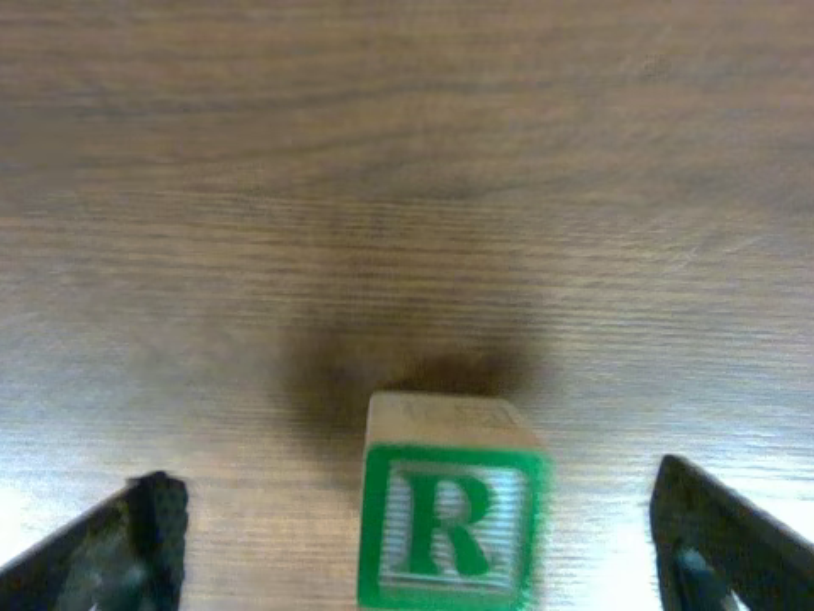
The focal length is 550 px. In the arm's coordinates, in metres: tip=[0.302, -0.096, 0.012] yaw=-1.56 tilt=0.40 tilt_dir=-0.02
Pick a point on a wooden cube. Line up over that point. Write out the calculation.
Wooden cube: at (455, 476)
Where the gripper would land: (395, 501)
Gap right in the image: about 0.009 m
Gap up in the image: about 0.008 m
Image right, in the arm's axes = (cos(yaw), sin(yaw)) = (cos(-1.56), sin(-1.56)) = (0.011, -1.000)
Image up, in the arm's axes = (-sin(yaw), cos(yaw)) = (1.000, 0.011)
Move = gap right * image right + gap up * image up = 0.009 * (0.011, -1.000) + 0.008 * (1.000, 0.011) = (0.008, -0.009) m
Goal = tip + move = (0.302, -0.096) + (0.008, -0.009) = (0.310, -0.105) m
Length of the move = sqrt(0.008^2 + (-0.009)^2) = 0.012 m
Already lined up (within 0.02 m)? 0.012 < 0.02, so yes
